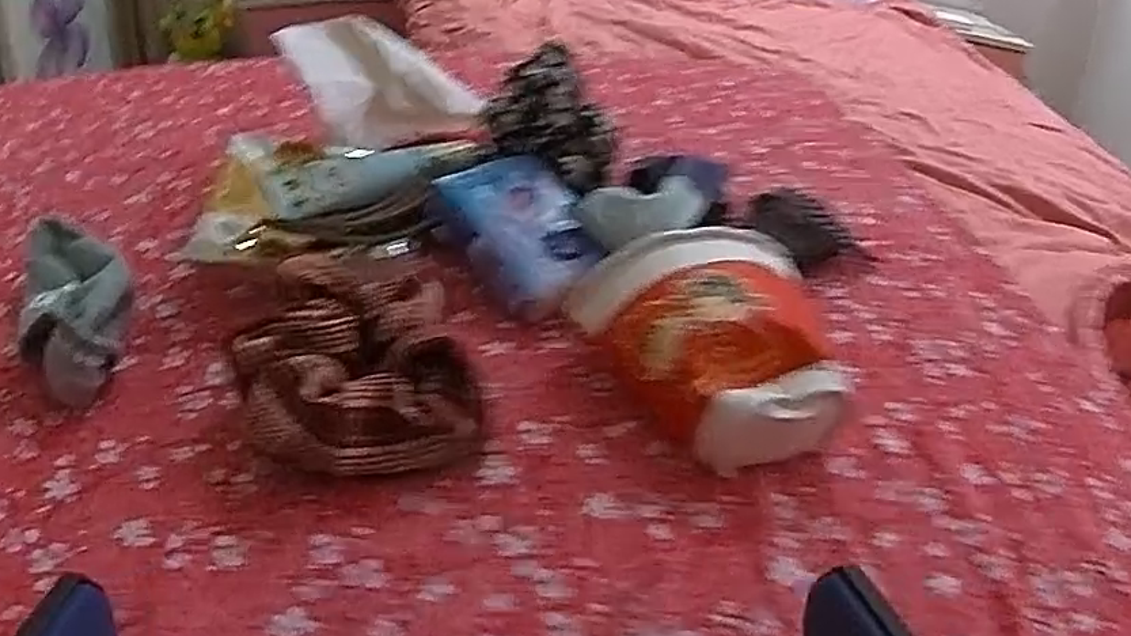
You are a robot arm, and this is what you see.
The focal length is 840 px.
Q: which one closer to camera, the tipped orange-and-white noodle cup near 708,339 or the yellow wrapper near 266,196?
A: the tipped orange-and-white noodle cup
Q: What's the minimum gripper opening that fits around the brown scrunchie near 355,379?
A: 79 millimetres
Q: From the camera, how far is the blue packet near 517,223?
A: 342 millimetres
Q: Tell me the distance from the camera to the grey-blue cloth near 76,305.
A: 295 millimetres
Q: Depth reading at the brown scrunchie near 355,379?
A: 265 millimetres
